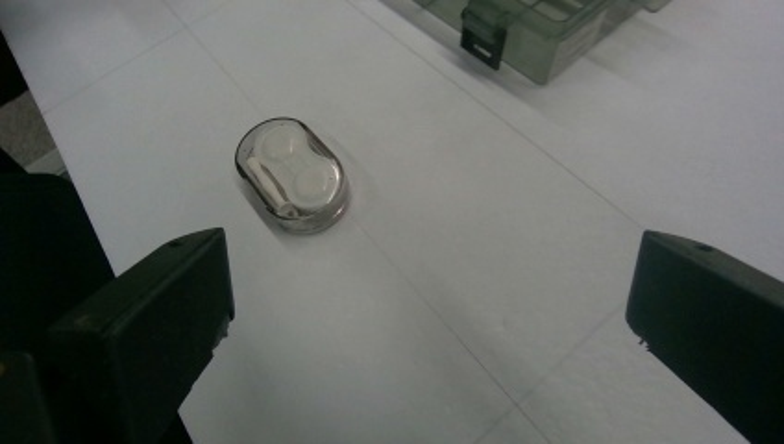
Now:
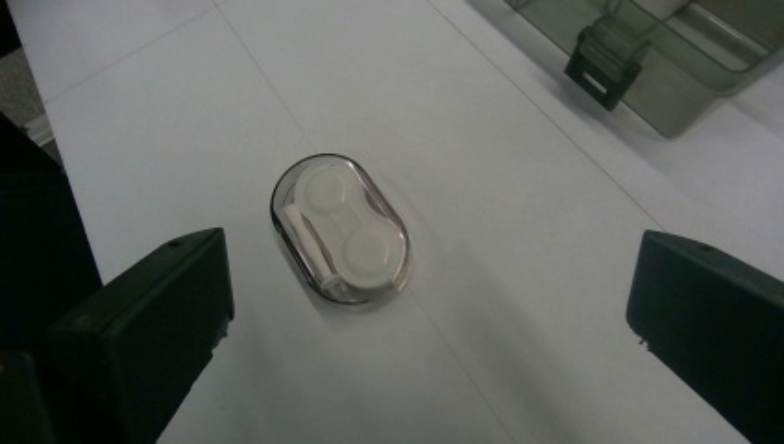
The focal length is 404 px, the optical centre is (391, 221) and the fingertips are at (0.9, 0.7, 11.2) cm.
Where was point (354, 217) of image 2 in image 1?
[301, 160]
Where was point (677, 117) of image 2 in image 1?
[542, 67]
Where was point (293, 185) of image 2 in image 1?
[252, 143]
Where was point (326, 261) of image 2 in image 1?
[280, 193]
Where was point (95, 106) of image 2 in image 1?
[87, 112]
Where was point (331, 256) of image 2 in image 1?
[284, 189]
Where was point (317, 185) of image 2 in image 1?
[271, 141]
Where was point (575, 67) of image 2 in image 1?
[468, 41]
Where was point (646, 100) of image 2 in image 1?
[519, 58]
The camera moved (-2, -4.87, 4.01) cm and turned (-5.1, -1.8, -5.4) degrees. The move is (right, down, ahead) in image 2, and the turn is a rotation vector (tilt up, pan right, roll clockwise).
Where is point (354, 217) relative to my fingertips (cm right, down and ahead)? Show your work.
Match in image 1: (301, 160)
Lens distortion: small
Corrected for the turn = (301, 160) rotated by (5.1, 1.8, 5.4) degrees = (321, 115)
Shift in y = 115 - 217 = -102 px
Pixels from centre = 115 - 221 = -106 px
Depth = (focal length · move down - pixels from centre · move ahead) / shift = (404 · (-4.87) - (-106) · 4.01) / (-102) = (-1967.48 - (-425.06)) / (-102) = -1542.42 / (-102) = 15.1 cm
Right of the camera = (x - centre x) · depth / focal length = (354 - 391) · 15.1 / 404 = -1.4 cm
Down from the camera = (y - centre y) · depth / focal length = (217 - 221) · 15.1 / 404 = -0.1 cm
Offset = (right, down, depth) - fingertips = (-1.4, -0.1, 15.1) - (0.9, 0.7, 11.2) = (-2.3, -0.8, 3.9) cm
If I closed now, would that point be between the fingertips? no
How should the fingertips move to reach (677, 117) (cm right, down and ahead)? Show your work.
Match in image 1: (542, 67)
Lens distortion: small
Corrected for the turn = (542, 67) rotated by (5.1, 1.8, 5.4) degrees = (579, 38)
Shift in x = 579 - 677 = -98 px
Pixels from centre = 579 - 391 = 188 px
Depth = (focal length · move right - pixels from centre · move ahead) / shift = (404 · (-2) - 188 · 4.01) / (-98) = (-808 - 753.88) / (-98) = -1561.88 / (-98) = 15.9 cm
Right of the camera = (x - centre x) · depth / focal length = (677 - 391) · 15.9 / 404 = 11.3 cm
Down from the camera = (y - centre y) · depth / focal length = (117 - 221) · 15.9 / 404 = -4.1 cm
Offset = (right, down, depth) - fingertips = (11.3, -4.1, 15.9) - (0.9, 0.7, 11.2) = (10.4, -4.8, 4.7) cm
If I closed now, would that point be between the fingertips? no
